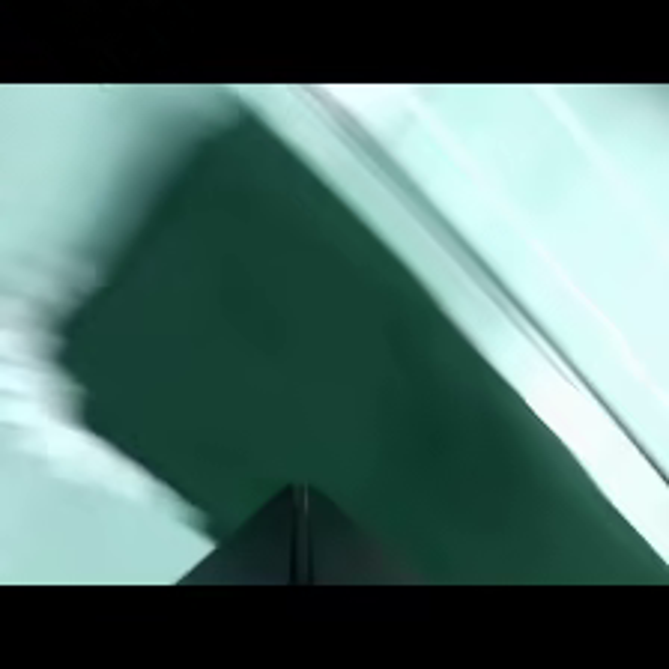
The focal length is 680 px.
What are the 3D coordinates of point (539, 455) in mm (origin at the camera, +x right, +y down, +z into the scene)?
(138, 47, 382)

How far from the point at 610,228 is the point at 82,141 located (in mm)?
282

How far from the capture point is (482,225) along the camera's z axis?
1.209ft

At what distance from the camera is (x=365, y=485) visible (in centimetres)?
37.3

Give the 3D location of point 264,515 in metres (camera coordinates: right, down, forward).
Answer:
(-0.006, 0.035, 0.168)

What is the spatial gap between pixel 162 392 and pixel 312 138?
5.90 inches

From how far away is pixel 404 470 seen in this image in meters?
0.37

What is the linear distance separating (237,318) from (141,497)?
4.65 inches

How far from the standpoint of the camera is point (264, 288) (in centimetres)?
34.3

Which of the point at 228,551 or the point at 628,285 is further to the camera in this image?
the point at 628,285

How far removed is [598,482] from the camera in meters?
0.41

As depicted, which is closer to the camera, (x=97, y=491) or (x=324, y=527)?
(x=324, y=527)

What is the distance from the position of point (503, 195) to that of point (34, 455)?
0.953 ft

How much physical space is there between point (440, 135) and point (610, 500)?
235 mm

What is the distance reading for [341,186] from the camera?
0.34 m

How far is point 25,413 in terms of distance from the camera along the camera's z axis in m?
0.37

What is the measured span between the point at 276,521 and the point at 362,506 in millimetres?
219

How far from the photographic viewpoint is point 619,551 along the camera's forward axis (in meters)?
0.40

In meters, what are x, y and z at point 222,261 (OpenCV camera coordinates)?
(-0.034, -0.055, 0.340)

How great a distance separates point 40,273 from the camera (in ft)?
1.14

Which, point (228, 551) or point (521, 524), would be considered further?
point (521, 524)
